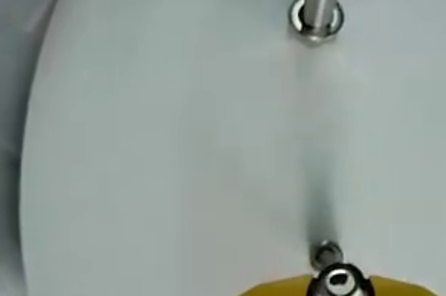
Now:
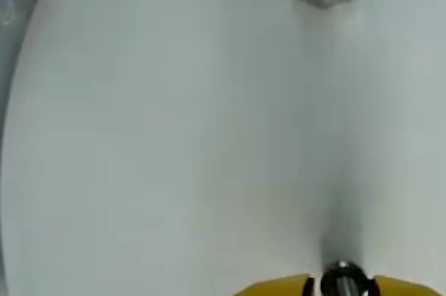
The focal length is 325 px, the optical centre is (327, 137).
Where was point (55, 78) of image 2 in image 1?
[79, 85]
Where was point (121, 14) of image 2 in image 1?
[141, 34]
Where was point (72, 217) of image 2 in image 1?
[97, 205]
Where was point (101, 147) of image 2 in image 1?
[127, 147]
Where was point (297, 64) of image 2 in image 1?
[289, 91]
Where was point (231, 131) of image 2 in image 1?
[238, 141]
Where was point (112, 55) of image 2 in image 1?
[134, 70]
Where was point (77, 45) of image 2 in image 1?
[99, 57]
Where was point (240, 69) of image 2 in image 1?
[245, 92]
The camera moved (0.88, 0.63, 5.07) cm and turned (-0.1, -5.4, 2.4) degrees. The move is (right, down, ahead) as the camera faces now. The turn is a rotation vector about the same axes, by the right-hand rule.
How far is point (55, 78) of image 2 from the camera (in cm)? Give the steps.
In image 1: (79, 85)
Lens distortion: too large to triangulate
Depth: about 15.3 cm
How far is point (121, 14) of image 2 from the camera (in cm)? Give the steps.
In image 1: (141, 34)
Lens distortion: too large to triangulate
Depth: about 16.1 cm
